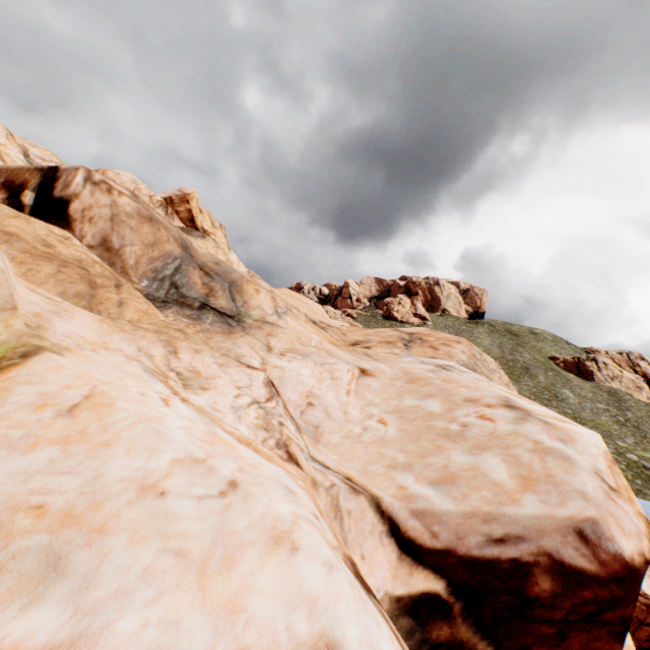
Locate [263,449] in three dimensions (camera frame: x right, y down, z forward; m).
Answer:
(-1.04, 2.11, 5.50)

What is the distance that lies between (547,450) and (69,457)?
26.1ft

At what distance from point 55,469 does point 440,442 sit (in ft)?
22.3

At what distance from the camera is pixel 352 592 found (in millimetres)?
2947

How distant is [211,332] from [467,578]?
7.99 meters

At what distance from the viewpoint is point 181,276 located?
36.4ft

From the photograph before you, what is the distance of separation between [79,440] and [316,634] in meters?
2.99

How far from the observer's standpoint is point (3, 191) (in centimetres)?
926

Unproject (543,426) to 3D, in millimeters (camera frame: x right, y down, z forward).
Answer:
(4935, 2279, 7328)

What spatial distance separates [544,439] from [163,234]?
1223cm

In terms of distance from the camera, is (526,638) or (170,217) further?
(170,217)

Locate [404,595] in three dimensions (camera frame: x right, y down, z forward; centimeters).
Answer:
(122, 414, 497)

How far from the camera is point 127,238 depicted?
1041cm

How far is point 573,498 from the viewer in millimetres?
5555

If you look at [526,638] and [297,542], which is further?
[526,638]

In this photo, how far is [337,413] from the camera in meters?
8.62

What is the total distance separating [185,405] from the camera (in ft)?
18.2

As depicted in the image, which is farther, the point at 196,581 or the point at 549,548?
the point at 549,548

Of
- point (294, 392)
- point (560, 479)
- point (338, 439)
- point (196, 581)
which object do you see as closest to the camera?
point (196, 581)

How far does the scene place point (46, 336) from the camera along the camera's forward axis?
529 centimetres

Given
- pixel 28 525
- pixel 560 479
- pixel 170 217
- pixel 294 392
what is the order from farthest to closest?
1. pixel 170 217
2. pixel 294 392
3. pixel 560 479
4. pixel 28 525

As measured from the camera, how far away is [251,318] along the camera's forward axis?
12.0m

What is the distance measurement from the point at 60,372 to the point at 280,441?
11.5ft
